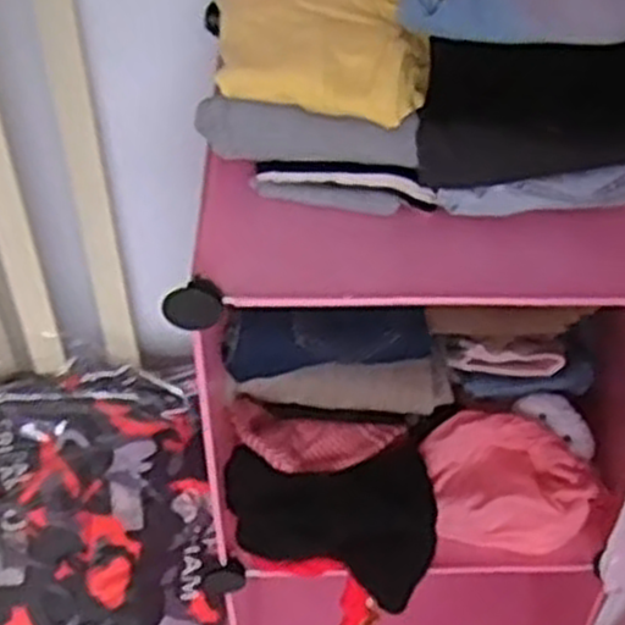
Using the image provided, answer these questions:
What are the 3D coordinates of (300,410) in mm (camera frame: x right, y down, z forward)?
(-10, 92, 903)

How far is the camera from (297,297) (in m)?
0.64

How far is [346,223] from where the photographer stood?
69.3cm

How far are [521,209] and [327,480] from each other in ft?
1.05

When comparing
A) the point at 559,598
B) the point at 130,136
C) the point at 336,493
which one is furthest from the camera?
the point at 559,598

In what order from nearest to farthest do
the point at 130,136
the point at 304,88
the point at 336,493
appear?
the point at 304,88 → the point at 336,493 → the point at 130,136

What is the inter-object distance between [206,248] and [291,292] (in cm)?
6.5

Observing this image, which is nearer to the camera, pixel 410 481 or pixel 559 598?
pixel 410 481

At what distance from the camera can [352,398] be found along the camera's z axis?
2.955 feet

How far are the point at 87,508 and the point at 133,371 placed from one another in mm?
156

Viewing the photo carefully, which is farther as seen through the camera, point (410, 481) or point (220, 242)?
point (410, 481)

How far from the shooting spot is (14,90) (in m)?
0.86

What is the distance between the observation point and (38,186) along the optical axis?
94.4 cm

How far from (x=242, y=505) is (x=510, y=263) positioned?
34.1cm

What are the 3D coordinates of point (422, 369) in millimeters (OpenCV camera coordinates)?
(104, 53, 898)

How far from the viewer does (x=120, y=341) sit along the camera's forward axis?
1089 millimetres

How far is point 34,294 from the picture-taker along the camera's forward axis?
40.15 inches

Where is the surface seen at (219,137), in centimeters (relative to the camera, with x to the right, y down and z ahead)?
(-6.4, -12.2, 68.1)

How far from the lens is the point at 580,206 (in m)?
0.68

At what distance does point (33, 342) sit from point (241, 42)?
514 mm

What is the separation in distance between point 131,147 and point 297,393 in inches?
11.77

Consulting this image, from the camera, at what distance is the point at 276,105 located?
665mm
